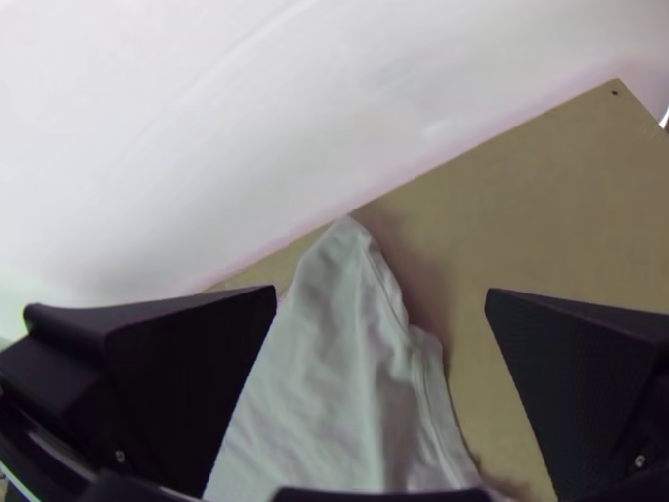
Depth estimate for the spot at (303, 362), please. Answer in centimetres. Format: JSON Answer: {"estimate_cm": 37.7}
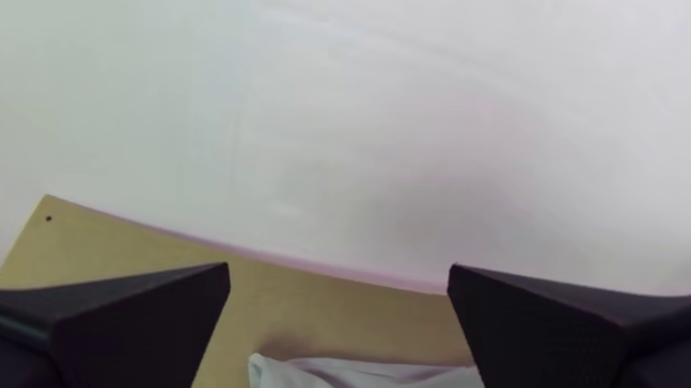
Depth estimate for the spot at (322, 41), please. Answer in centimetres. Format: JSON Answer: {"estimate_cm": 20.2}
